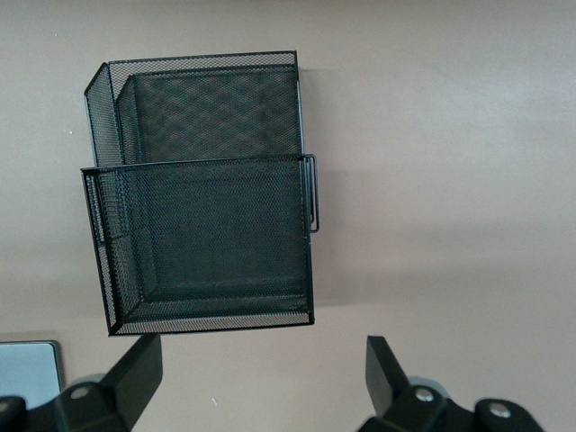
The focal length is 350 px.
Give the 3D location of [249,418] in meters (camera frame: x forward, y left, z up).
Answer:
(0.597, 0.070, -0.347)

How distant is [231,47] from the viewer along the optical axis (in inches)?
19.76

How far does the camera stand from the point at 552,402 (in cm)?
59.3

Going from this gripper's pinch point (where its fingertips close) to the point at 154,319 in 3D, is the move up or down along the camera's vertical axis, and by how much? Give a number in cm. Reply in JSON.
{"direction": "down", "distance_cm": 6.8}

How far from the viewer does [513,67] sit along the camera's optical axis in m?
0.507

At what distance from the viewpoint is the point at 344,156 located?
1.729 ft

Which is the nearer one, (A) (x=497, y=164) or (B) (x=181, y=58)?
(B) (x=181, y=58)

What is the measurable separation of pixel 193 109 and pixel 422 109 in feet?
1.116

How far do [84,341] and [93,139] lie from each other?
14.18 inches

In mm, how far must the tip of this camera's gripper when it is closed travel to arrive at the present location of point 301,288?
367

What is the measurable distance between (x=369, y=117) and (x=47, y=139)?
0.485 m

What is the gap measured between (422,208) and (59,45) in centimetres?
58.9

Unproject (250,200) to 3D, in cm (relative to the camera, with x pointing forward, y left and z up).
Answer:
(52.9, 6.0, 2.6)

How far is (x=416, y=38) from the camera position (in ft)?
1.641

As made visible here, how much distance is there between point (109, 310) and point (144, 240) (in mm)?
135

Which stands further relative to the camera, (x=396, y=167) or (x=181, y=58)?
(x=396, y=167)

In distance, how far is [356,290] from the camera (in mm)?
560

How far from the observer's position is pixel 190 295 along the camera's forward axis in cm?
52.6

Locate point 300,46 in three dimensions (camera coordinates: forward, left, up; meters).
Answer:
(0.502, -0.014, 0.248)

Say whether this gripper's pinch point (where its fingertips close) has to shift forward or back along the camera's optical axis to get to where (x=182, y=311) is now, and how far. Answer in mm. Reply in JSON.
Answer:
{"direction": "forward", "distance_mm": 287}

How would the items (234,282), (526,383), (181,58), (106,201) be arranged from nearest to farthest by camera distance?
(106,201) < (181,58) < (234,282) < (526,383)

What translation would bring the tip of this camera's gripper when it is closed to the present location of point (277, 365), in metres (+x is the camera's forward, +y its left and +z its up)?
(0.418, 0.010, -0.189)

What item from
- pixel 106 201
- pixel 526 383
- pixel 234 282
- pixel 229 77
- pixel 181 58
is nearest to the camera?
pixel 106 201

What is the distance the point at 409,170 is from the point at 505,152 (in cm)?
14.8

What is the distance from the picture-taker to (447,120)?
20.43 inches

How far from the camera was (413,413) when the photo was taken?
0.318ft

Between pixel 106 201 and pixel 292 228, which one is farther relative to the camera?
pixel 292 228
